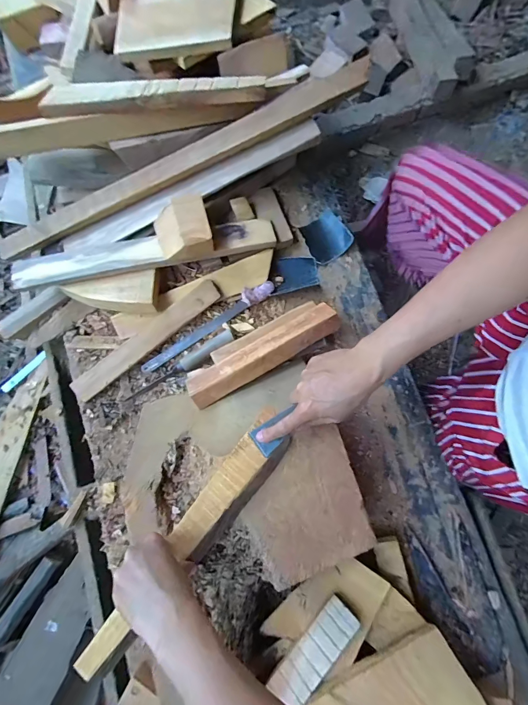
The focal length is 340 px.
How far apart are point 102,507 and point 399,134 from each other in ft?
5.612

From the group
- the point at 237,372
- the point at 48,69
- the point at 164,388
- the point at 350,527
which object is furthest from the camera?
the point at 48,69

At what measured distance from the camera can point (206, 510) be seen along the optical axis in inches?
17.43

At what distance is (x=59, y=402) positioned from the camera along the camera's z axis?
0.719 m

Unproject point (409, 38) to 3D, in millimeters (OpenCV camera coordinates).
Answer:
(620, -1338, 1451)

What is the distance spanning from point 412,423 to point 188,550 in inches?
17.03

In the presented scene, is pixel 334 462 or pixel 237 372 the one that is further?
pixel 237 372

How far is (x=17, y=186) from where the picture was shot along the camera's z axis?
138.8cm

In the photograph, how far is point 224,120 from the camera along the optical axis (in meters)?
0.649

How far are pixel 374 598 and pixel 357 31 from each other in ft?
7.042

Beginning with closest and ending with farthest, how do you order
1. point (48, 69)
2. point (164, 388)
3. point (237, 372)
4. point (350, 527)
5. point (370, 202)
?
1. point (350, 527)
2. point (237, 372)
3. point (164, 388)
4. point (48, 69)
5. point (370, 202)

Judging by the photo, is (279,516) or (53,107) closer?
(279,516)

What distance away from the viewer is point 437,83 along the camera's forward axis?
4.327ft

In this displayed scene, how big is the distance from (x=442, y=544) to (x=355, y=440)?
21.8 cm

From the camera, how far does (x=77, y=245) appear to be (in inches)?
27.84

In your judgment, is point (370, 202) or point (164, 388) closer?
point (164, 388)

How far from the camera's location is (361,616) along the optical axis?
499 millimetres

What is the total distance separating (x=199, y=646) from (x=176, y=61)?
95.9cm

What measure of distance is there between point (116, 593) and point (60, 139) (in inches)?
29.05

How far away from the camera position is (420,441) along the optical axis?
61.7 cm

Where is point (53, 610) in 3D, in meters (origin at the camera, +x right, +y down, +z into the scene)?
(-0.584, 0.714, 0.945)

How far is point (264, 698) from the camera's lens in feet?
0.838

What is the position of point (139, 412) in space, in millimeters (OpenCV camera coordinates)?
(-242, 116, 662)
